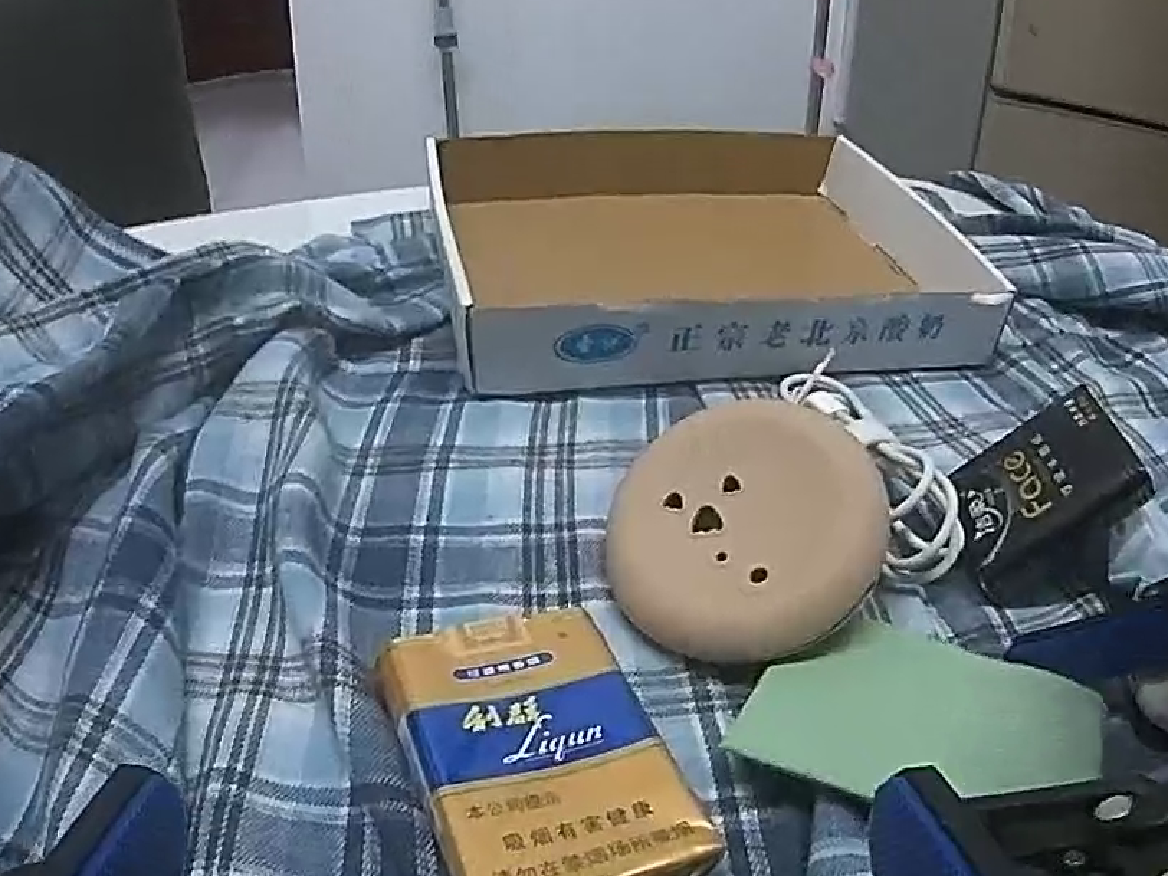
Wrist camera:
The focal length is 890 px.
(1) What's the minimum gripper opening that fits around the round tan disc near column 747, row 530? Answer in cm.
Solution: 7.9 cm
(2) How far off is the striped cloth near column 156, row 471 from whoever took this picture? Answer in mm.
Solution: 263 mm
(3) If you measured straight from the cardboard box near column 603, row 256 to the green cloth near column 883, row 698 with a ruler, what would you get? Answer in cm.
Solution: 27.5 cm
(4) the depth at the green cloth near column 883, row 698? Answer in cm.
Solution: 21.6 cm
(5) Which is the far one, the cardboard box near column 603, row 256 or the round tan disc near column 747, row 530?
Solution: the cardboard box
